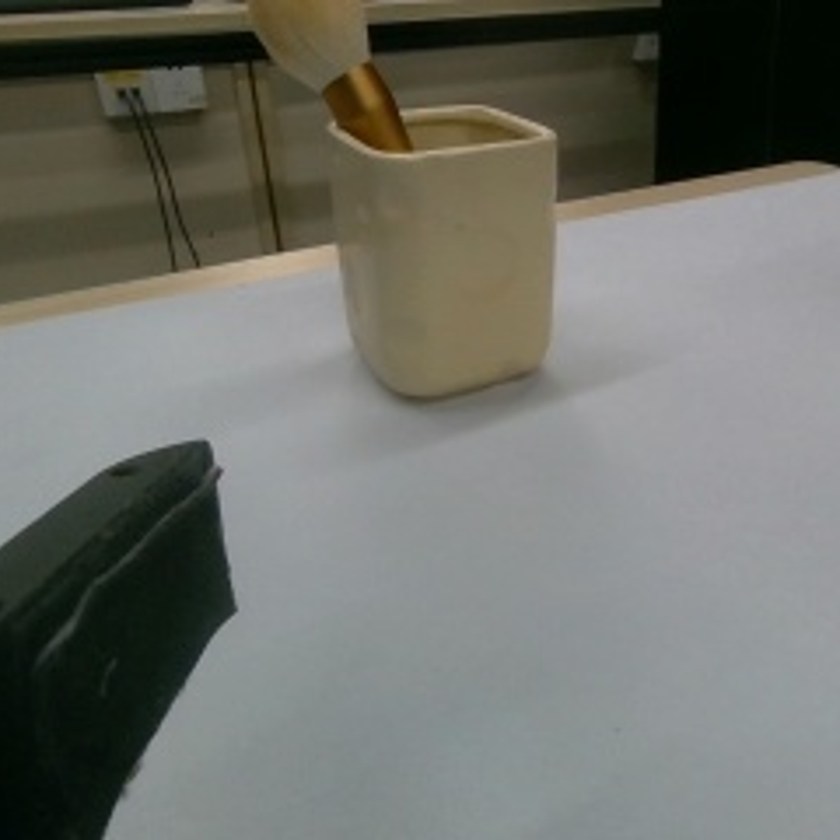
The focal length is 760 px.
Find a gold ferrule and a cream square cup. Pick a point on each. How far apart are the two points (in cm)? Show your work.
Gold ferrule: at (358, 99), depth ≈ 30.9 cm
Cream square cup: at (442, 208), depth ≈ 29.2 cm
Gap across the image ≈ 6.1 cm
Depth gap = 30.9 - 29.2 = 1.7 cm
Distance = √(gap across the image² + depth gap²) = √(6.1² + 1.7²) = 6.3 cm
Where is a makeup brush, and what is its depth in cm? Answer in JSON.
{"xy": [320, 64], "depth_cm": 30.0}
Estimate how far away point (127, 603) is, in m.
0.07
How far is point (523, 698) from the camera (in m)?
0.21
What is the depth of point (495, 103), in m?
1.67
